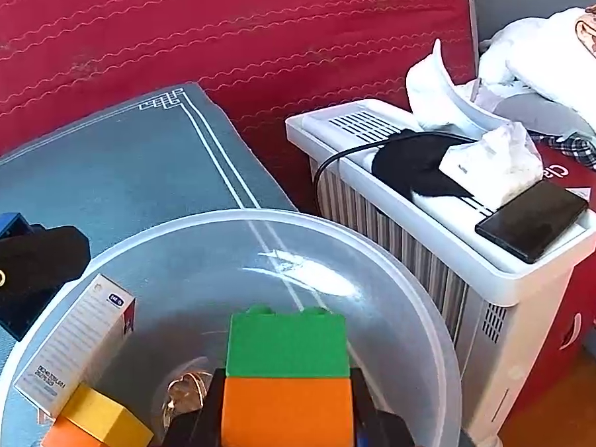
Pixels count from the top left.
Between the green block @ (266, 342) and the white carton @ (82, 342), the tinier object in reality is the green block.
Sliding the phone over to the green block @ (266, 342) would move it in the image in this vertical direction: down.
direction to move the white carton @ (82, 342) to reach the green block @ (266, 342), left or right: right
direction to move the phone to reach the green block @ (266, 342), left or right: left
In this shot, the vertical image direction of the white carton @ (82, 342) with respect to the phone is down.
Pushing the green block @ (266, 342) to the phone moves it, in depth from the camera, farther
